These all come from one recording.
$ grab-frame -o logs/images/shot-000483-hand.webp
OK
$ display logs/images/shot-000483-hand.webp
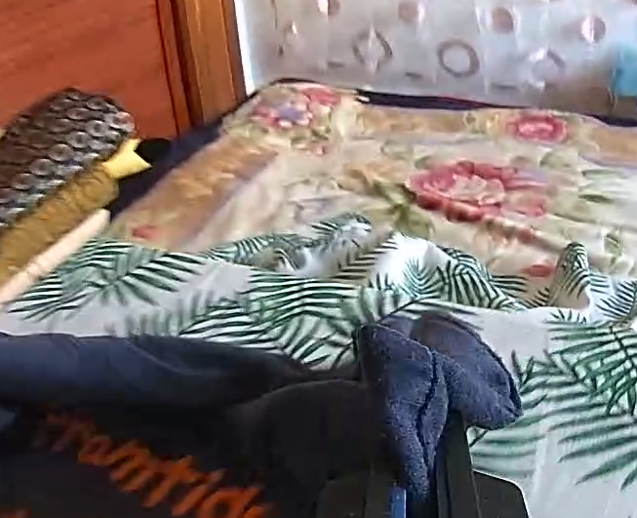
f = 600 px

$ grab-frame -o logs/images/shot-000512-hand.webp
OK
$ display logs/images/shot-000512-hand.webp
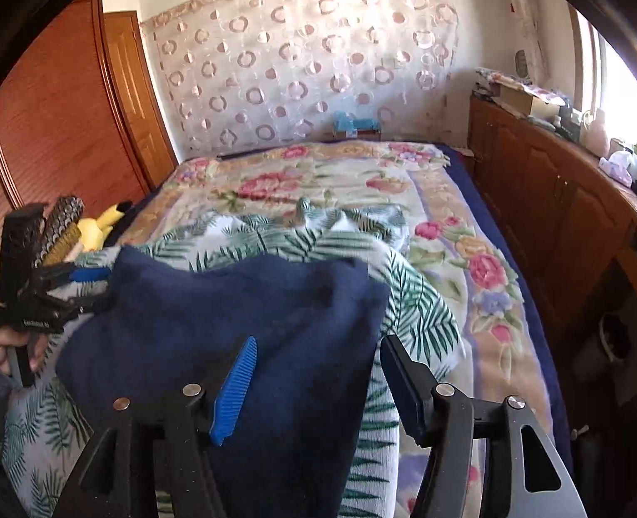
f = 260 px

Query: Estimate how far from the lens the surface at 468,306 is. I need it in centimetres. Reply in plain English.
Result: I'd estimate 50.4 cm.
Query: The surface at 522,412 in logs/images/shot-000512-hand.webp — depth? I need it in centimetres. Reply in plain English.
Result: 5.0 cm from the camera.
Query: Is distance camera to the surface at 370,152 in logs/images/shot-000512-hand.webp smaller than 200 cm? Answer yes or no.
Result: Yes.
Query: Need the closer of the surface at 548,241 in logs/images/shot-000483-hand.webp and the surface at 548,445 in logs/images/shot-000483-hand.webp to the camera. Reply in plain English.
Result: It looks like the surface at 548,445 in logs/images/shot-000483-hand.webp is nearer.
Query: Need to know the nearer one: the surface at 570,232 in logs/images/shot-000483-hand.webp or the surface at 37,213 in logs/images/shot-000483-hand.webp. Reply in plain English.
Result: The surface at 37,213 in logs/images/shot-000483-hand.webp sits closer.
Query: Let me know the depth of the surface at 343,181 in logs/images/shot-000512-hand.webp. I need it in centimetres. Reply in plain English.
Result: 93.2 cm from the camera.
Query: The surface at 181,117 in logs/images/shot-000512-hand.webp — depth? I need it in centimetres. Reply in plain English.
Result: Approximately 167.3 cm.
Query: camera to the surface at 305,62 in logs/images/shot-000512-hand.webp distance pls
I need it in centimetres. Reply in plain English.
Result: 137.8 cm or so.
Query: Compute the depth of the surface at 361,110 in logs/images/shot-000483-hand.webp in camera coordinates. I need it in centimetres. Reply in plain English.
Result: Maybe 133.9 cm.
